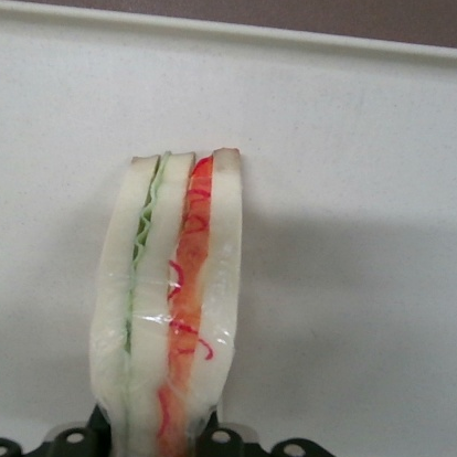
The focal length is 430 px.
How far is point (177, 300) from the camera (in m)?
0.132
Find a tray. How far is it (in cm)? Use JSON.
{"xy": [412, 270], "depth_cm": 19.6}
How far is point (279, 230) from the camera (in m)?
0.193
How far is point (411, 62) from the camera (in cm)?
17.3
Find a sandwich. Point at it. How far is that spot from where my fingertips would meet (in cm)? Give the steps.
Where the fingertips would meet: at (162, 403), depth ≈ 16.3 cm
Sandwich: at (166, 327), depth ≈ 12.9 cm
Forward = object depth - fingertip depth = 12.9 - 16.3 = -3.4 cm
Right of the fingertips ≈ 0.4 cm
Down from the fingertips ≈ -3.4 cm
Distance = √(forward² + right² + down²) = √((-3.4)² + 0.4² + (-3.4)²) = 4.8 cm
